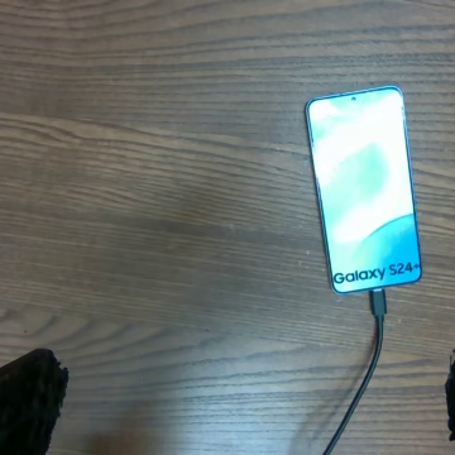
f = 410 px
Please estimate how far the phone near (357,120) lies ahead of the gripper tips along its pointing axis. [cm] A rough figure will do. 25
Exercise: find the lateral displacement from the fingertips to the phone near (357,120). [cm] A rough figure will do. 7 to the right
